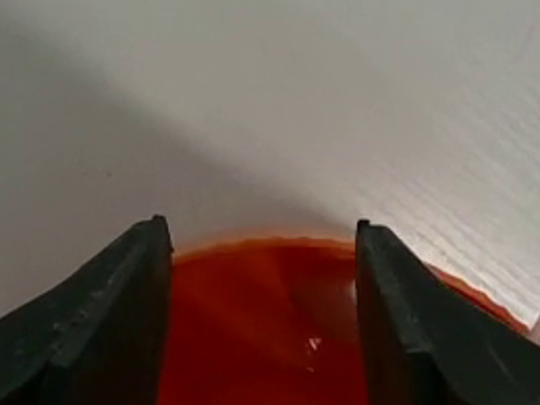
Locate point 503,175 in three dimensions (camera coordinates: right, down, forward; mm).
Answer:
(79, -9, 271)

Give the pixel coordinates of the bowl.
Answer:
(258,337)

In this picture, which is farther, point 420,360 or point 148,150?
point 148,150

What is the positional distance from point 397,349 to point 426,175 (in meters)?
0.185

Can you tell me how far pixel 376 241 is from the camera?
0.133 meters

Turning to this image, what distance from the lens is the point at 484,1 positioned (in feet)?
0.887

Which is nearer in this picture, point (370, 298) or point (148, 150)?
point (370, 298)

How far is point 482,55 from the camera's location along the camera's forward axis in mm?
270

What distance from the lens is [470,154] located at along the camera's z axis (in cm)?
27.0

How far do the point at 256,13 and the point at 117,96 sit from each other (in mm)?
53

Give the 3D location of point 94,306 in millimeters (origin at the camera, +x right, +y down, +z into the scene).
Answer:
(-22, 13, 104)

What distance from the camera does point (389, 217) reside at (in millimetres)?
269

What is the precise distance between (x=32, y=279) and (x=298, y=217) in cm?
8.7

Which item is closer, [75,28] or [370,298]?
[370,298]

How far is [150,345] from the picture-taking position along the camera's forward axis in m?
0.127

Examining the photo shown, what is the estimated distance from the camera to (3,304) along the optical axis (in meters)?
0.265

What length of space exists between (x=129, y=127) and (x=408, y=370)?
197mm

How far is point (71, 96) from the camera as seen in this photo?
0.265m
